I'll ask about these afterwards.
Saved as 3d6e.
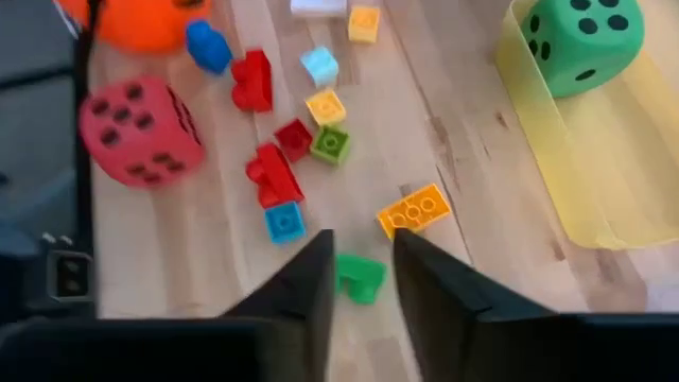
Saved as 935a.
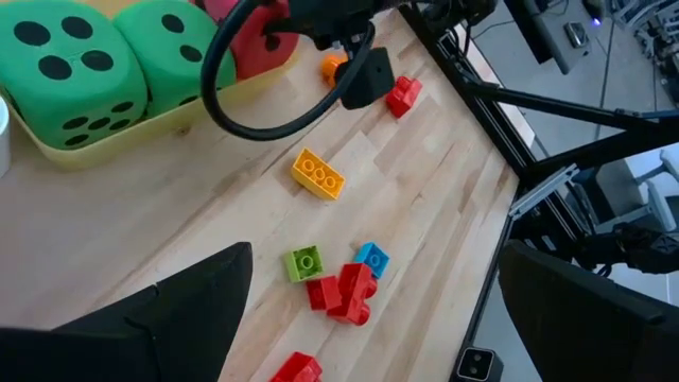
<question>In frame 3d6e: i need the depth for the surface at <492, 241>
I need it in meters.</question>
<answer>0.33</answer>
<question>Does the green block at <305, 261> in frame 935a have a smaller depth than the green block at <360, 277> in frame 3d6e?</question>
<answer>no</answer>
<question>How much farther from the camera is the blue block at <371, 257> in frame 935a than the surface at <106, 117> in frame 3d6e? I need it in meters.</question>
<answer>0.10</answer>
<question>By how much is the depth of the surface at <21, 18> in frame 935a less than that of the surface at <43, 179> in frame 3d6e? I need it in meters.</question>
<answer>0.16</answer>
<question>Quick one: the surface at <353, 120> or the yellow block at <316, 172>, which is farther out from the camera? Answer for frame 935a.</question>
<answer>surface at <353, 120></answer>
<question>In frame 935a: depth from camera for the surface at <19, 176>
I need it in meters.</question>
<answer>0.26</answer>
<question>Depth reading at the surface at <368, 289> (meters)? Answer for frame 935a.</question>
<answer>0.39</answer>
